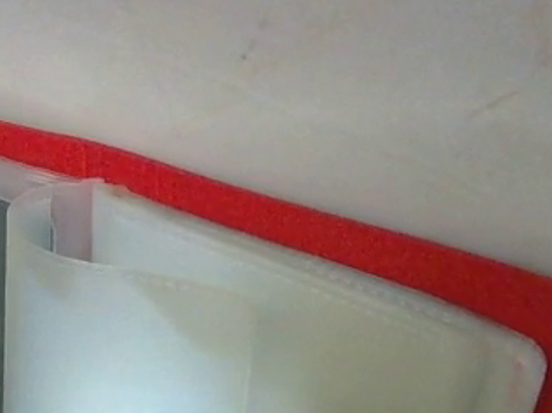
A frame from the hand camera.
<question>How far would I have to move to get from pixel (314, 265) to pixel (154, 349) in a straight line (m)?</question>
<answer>Looks like 0.031 m.</answer>
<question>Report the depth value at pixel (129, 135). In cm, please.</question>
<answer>I'd estimate 11.4 cm.</answer>
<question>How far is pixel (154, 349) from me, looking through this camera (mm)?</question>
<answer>Roughly 110 mm.</answer>
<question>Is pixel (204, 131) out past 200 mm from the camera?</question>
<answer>no</answer>
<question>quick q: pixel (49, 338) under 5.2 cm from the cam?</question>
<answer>no</answer>
